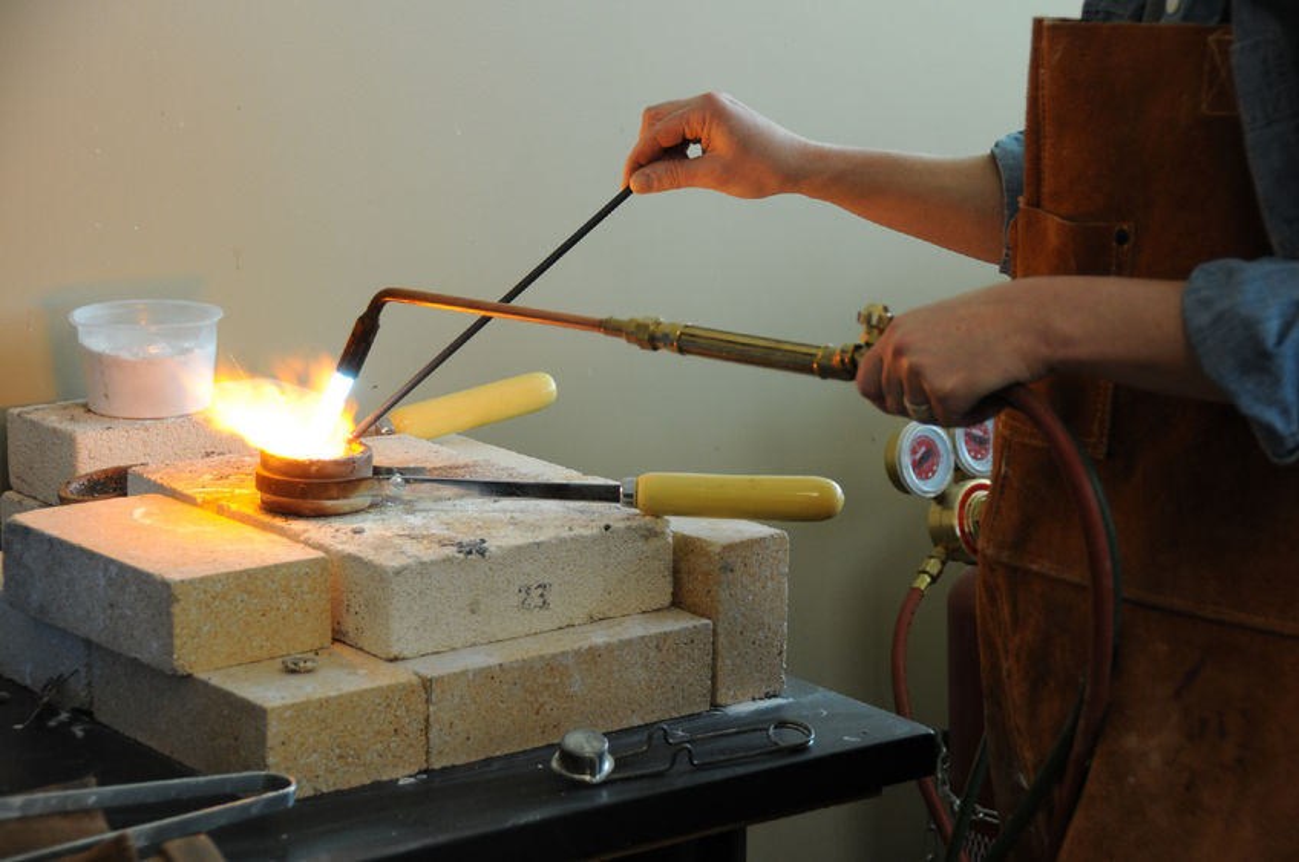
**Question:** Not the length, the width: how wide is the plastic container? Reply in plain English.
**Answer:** Measured across, the plastic container comes to 0.10 m.

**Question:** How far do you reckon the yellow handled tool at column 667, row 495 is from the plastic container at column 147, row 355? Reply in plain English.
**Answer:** The distance of the yellow handled tool at column 667, row 495 from the plastic container at column 147, row 355 is about 0.43 m.

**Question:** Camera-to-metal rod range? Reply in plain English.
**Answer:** Measured from the camera, the metal rod is 1.56 m away.

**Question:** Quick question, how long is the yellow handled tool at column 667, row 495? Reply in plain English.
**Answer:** In the real world, the longest dimension of the yellow handled tool at column 667, row 495 is about 0.29 m.

